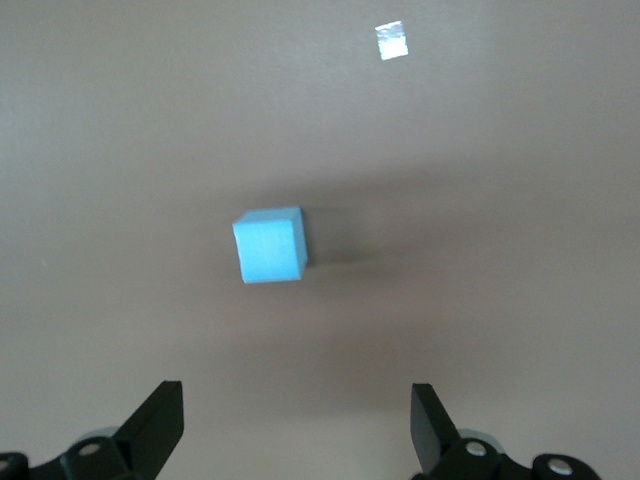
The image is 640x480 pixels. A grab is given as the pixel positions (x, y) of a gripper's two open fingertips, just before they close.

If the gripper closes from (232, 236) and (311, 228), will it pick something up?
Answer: Yes

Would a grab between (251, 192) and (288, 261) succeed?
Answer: No

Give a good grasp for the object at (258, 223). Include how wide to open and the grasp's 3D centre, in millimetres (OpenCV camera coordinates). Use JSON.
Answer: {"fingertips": [[235, 245], [312, 240]], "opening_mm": 82, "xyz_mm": [-52, -1, 407]}

